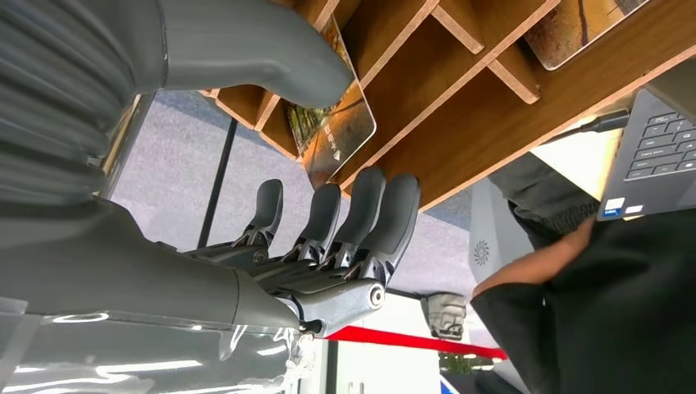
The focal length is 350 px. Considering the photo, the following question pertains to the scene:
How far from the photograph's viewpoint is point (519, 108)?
0.424ft

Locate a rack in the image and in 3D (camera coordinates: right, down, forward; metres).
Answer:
[460,123], at (0.049, -0.034, 0.154)

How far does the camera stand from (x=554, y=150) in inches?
13.24

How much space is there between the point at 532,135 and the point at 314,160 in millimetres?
91

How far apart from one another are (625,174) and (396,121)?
0.333 metres

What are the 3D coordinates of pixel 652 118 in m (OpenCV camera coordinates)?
(0.248, -0.067, 0.283)

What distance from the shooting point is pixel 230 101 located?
6.63 inches

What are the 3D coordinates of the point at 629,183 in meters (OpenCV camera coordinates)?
(0.299, -0.019, 0.370)

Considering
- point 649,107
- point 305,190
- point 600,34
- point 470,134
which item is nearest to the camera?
point 600,34

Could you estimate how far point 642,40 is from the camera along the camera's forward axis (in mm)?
99

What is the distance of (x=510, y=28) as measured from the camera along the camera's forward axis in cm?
10.6

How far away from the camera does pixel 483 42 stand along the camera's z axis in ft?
0.373

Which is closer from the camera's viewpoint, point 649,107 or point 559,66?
point 559,66

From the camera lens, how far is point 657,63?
0.094 m

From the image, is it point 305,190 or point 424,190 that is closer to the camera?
point 424,190

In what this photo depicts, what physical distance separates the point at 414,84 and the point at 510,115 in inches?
1.53

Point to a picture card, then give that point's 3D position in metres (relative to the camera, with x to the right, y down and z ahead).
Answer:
(336, 132), at (-0.004, -0.029, 0.147)

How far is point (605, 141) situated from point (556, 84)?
265 millimetres

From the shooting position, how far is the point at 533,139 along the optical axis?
120mm
